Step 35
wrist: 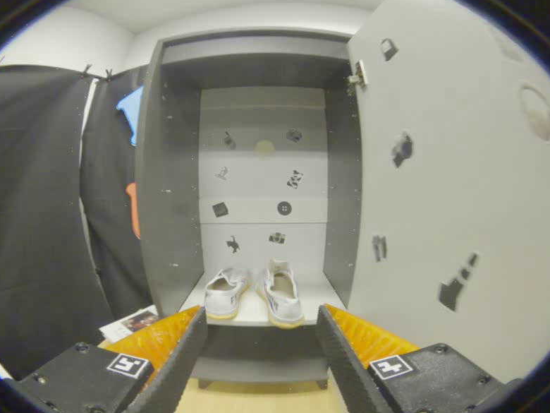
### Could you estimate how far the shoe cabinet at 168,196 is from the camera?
about 0.421m

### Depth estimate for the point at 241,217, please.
about 0.610m

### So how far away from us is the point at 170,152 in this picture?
about 0.426m

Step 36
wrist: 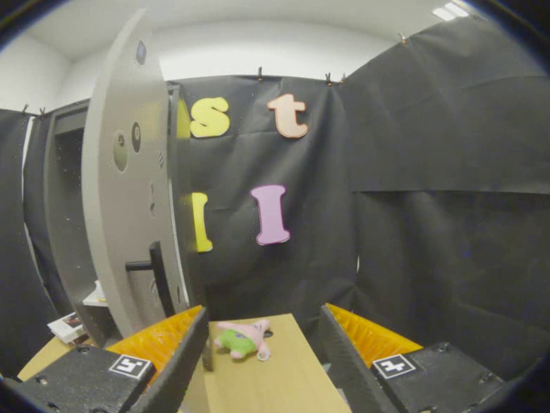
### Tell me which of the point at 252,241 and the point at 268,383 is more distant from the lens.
the point at 252,241

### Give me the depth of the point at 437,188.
about 0.628m

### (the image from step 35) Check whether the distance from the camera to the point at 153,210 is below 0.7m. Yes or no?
yes

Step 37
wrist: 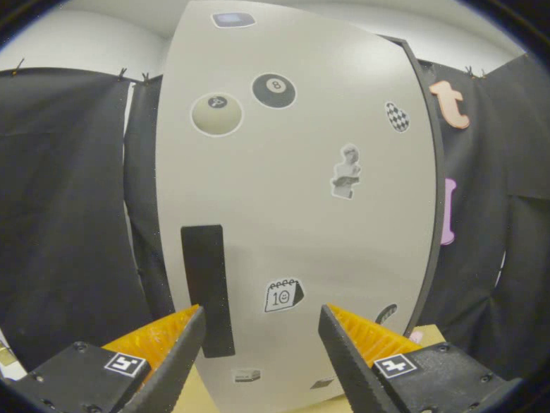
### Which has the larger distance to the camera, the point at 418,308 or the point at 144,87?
the point at 144,87

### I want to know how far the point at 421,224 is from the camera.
about 0.284m

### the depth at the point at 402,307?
about 0.300m

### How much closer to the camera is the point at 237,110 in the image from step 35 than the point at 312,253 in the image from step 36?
0.495m

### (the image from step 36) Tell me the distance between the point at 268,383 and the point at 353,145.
about 1.183m

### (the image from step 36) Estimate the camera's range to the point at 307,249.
about 1.082m

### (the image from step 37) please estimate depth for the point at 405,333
about 0.316m

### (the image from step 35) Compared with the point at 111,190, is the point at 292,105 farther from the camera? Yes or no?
no

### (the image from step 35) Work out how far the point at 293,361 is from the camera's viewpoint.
about 0.455m

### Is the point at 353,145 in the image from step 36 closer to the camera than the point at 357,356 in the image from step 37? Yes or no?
no

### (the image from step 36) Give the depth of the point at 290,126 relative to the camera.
about 1.042m

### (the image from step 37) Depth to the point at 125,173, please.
about 0.904m

